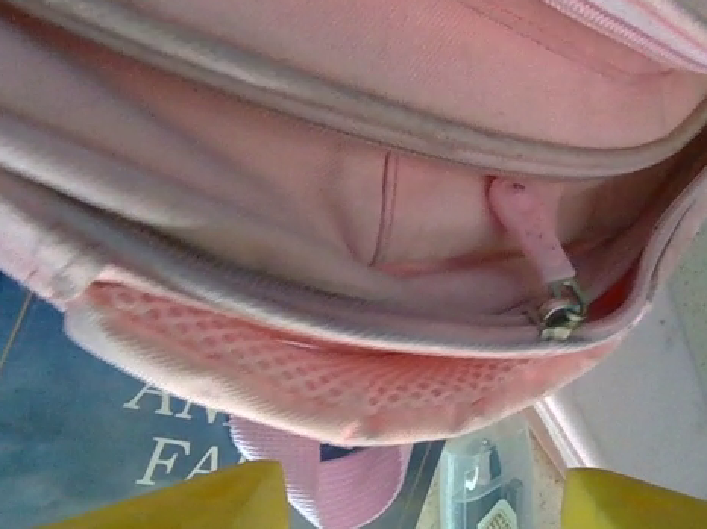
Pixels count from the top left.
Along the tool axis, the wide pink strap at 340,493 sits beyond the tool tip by 4.1 cm.
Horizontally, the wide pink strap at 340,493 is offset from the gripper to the left.
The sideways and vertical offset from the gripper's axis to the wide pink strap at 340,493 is 2.1 cm to the left and 4.3 cm down.
